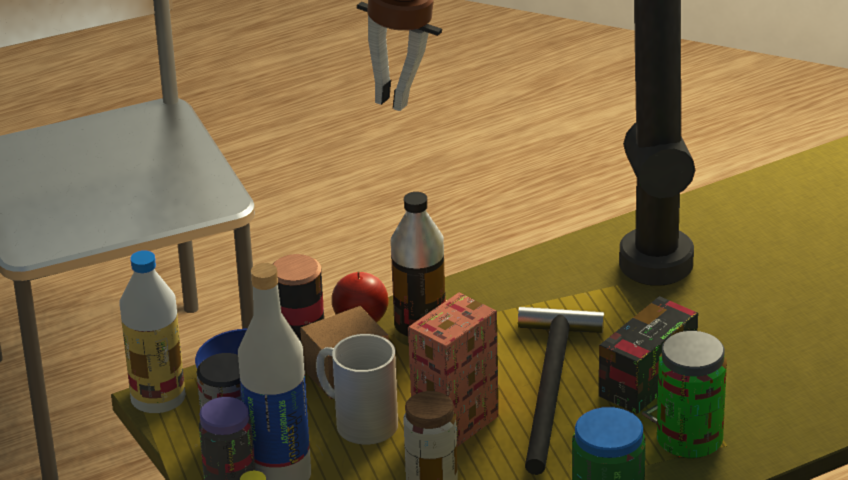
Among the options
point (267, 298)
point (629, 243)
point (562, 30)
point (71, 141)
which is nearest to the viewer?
point (267, 298)

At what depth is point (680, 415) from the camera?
308.5cm

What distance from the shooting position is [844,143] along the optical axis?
3698 mm

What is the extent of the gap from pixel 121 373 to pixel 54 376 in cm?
12.2

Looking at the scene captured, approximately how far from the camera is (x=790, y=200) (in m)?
3.581

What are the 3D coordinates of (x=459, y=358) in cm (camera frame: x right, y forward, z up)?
(4.2, 308.6, -14.2)

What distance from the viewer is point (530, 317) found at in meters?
3.336

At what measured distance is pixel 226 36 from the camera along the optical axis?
5.707 m

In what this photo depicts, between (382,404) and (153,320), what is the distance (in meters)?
0.298

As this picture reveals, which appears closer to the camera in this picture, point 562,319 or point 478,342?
point 478,342

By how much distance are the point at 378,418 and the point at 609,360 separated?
0.969 feet

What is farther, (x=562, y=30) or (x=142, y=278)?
(x=562, y=30)

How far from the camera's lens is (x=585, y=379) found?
326.0 centimetres

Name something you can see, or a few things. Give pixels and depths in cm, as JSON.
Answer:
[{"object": "hammer", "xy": [552, 371], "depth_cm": 323.4}, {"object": "mug", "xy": [362, 387], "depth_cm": 311.5}]

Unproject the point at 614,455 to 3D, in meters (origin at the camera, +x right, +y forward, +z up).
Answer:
(0.220, 2.973, -0.248)

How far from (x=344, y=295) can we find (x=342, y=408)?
22.2 cm

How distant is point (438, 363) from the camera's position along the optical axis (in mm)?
3080

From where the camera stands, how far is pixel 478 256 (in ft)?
16.332
